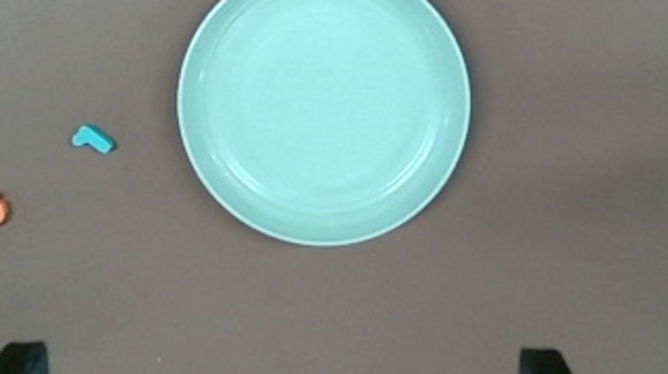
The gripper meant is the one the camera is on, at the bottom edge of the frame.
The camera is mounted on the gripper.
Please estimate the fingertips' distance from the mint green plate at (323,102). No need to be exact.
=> 16 inches
